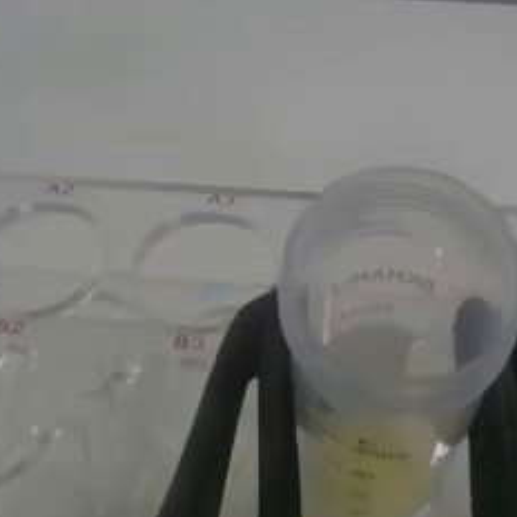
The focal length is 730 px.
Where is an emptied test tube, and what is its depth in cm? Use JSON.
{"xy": [400, 248], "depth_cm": 10.7}
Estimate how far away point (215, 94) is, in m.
0.29
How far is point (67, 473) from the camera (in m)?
0.20
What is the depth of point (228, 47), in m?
0.30
